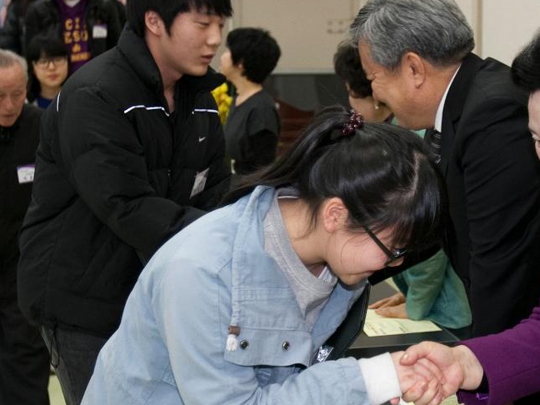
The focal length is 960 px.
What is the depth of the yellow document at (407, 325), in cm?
265.4
